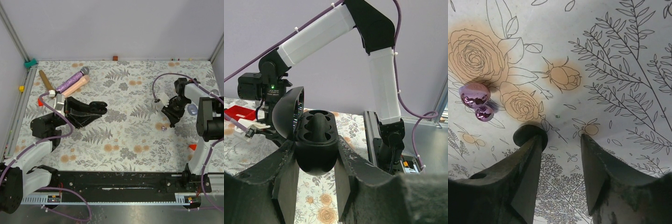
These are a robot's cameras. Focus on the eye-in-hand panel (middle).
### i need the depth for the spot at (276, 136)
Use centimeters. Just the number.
50.1

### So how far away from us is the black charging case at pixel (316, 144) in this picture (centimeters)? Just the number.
10.1

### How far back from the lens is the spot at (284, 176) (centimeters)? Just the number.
8.1

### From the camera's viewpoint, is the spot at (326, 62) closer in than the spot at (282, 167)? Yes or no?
no

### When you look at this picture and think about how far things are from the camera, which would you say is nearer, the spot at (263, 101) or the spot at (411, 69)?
spot at (263, 101)

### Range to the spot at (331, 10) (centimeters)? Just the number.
42.0

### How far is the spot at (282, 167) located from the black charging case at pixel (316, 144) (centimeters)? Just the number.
2.3

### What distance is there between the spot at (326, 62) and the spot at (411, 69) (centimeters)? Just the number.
33.7

